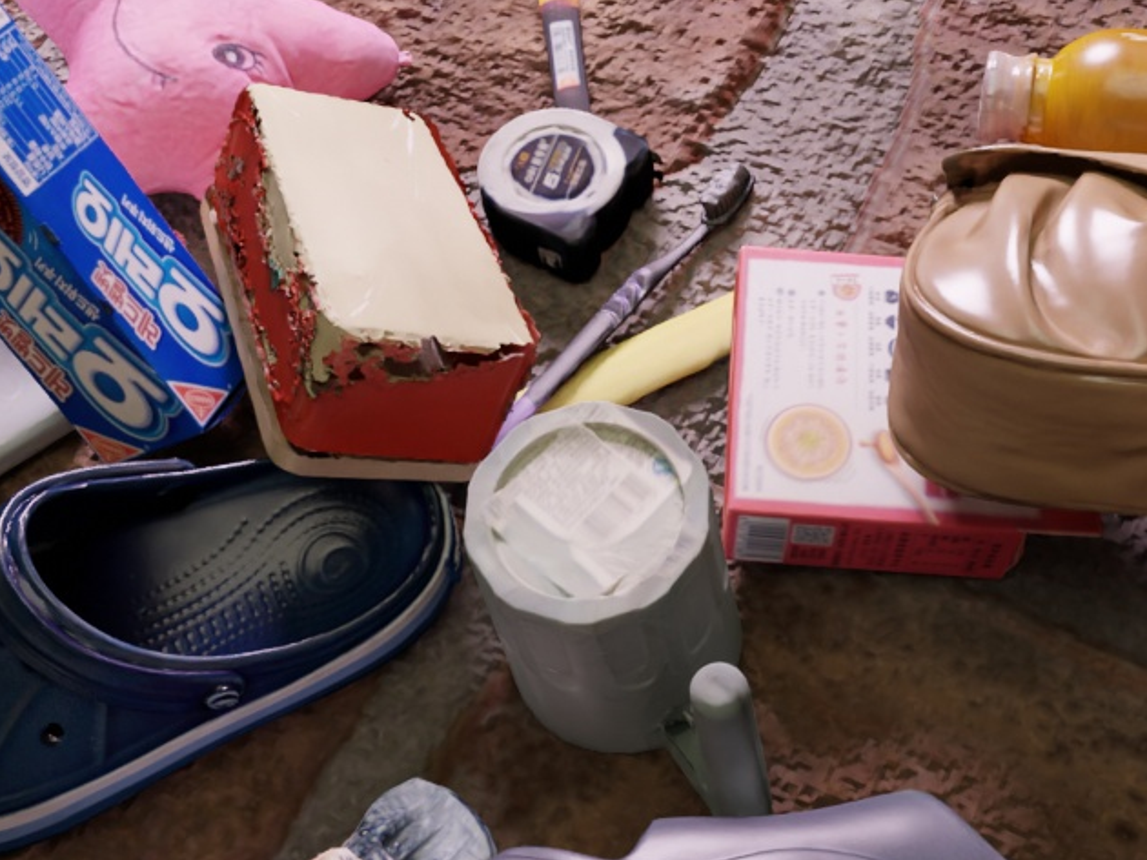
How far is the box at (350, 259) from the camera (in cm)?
62.5
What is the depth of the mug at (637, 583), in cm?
54.6
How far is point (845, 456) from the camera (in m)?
0.586
